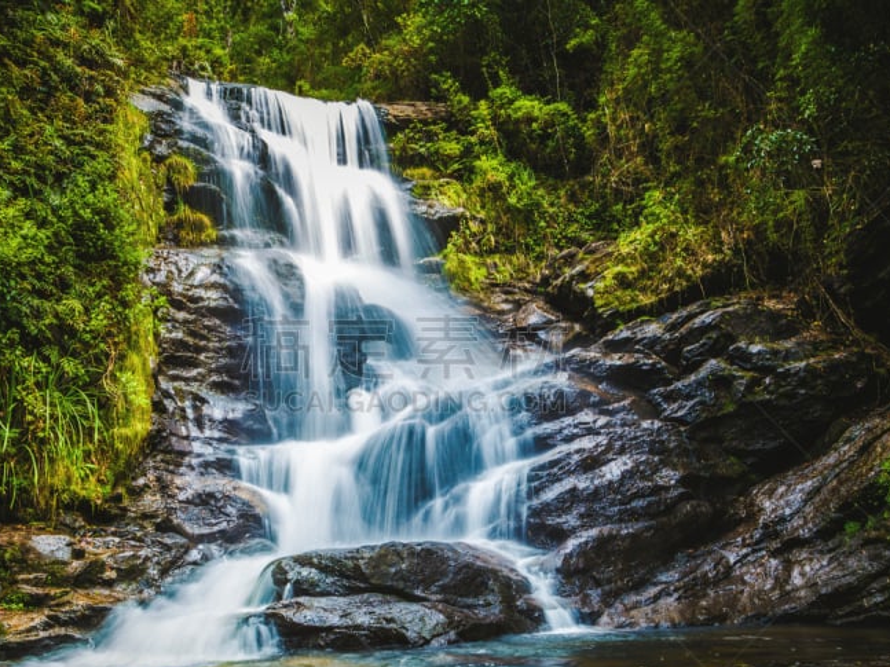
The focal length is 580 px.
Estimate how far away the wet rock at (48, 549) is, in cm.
514.1
